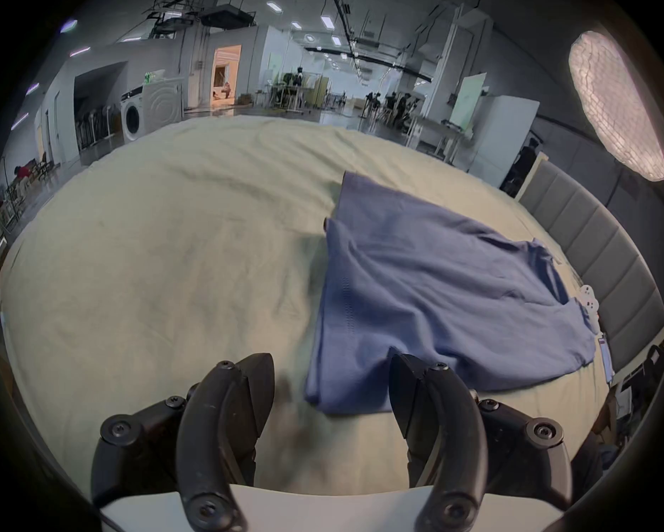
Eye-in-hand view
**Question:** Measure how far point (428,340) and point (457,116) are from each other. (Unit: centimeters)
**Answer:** 462.0 cm or so.

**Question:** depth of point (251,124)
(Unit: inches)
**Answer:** Its depth is about 21.6 in.

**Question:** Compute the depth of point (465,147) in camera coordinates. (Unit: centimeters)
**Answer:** 290.7 cm or so.

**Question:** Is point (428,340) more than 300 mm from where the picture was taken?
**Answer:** No

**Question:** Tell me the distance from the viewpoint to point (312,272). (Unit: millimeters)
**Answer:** Close to 168 mm.

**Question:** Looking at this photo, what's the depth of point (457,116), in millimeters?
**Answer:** It's 2730 mm away.

